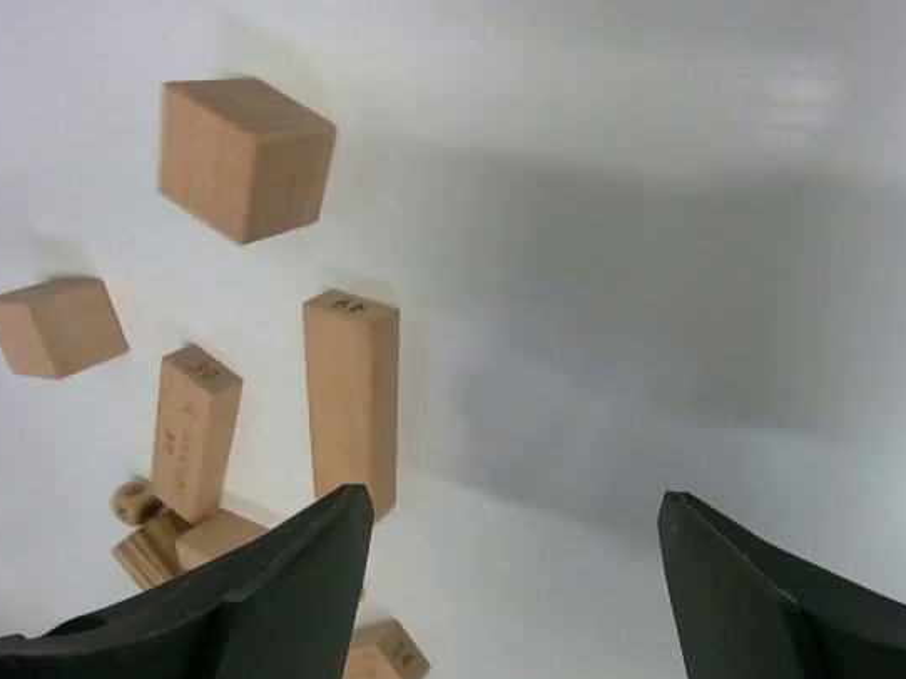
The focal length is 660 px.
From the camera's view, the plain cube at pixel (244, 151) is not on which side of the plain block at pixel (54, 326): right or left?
Left
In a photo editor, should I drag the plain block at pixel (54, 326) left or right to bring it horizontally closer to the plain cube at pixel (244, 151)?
Right
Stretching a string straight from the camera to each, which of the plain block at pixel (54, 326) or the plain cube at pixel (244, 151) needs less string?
The plain cube
